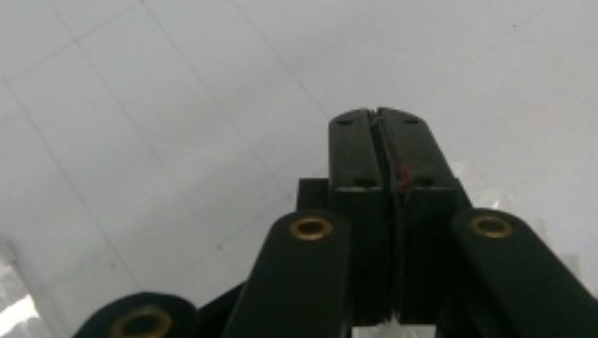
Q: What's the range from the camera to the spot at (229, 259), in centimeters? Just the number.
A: 17.8
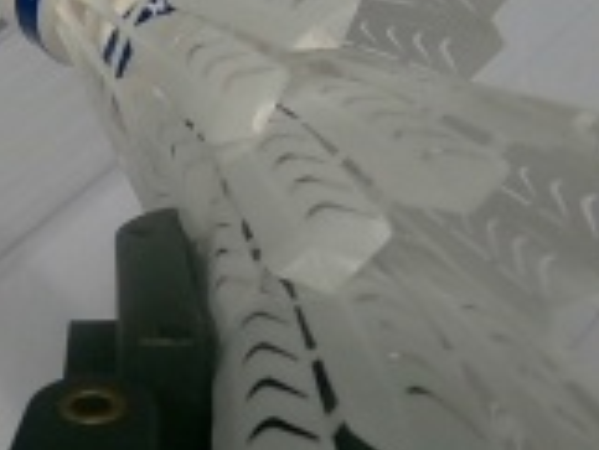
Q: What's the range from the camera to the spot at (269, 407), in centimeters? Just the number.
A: 7.5
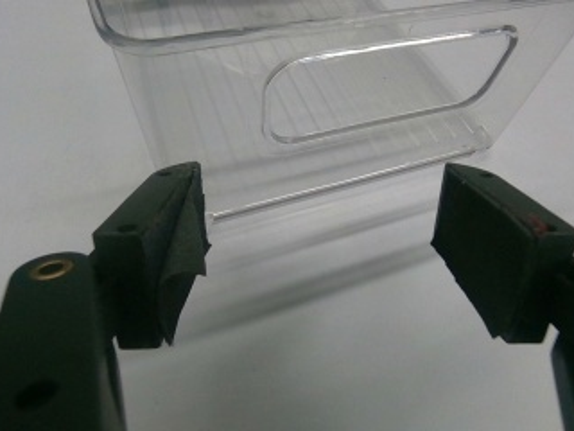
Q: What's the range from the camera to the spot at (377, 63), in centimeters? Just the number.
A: 21.4
